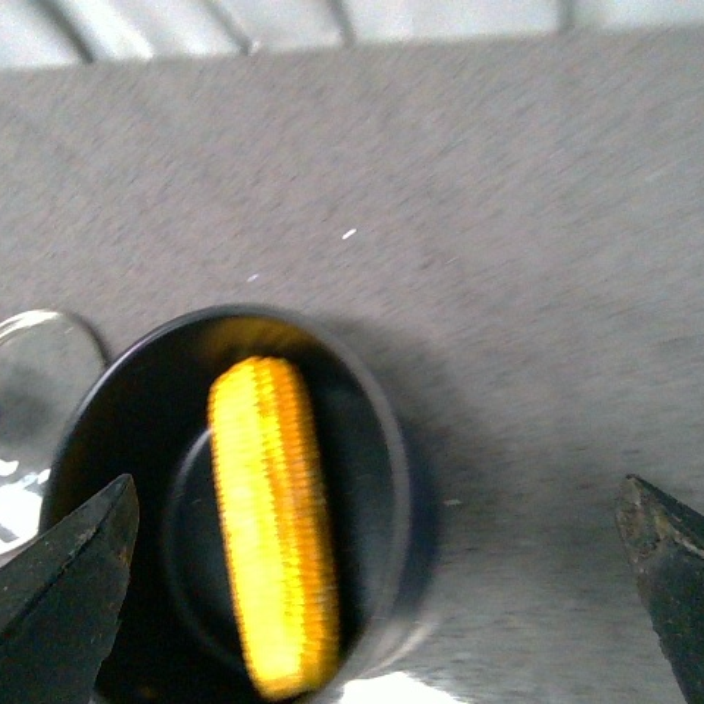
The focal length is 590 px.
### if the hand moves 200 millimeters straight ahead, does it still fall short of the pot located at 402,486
No

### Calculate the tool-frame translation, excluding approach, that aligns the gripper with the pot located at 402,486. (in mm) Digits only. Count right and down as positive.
(+22, +72)

